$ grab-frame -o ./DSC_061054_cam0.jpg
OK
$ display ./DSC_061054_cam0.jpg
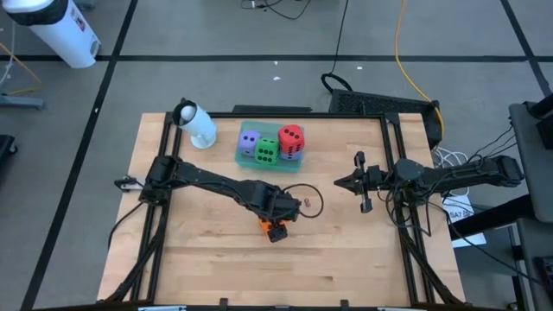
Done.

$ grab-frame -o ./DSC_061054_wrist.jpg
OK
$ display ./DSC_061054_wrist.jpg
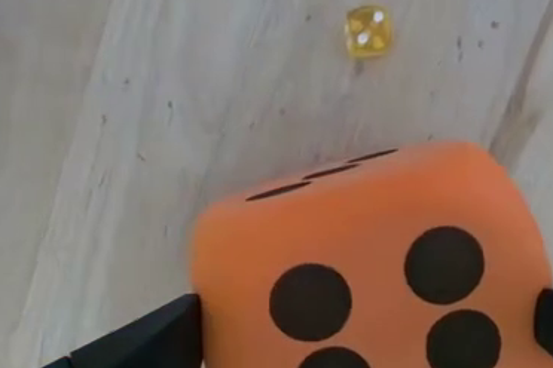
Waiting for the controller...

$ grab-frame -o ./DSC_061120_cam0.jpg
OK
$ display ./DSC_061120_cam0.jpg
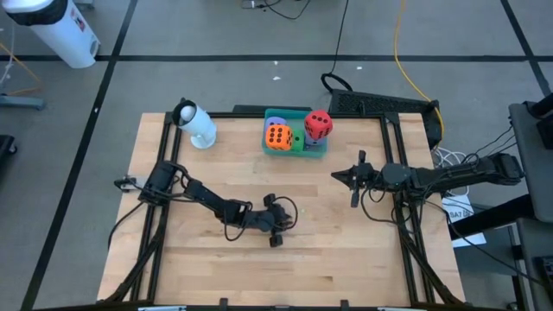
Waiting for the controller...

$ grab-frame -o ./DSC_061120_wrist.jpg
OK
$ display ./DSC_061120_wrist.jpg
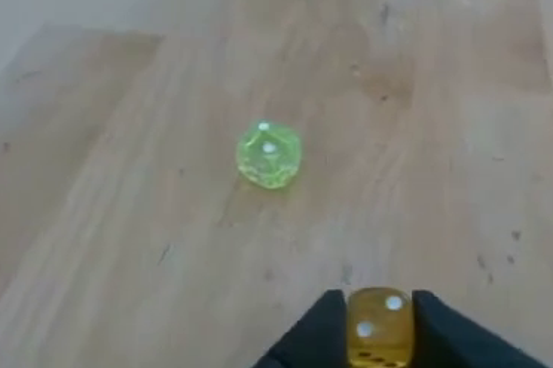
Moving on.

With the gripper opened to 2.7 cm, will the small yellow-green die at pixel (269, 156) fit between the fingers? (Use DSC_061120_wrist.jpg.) Yes.
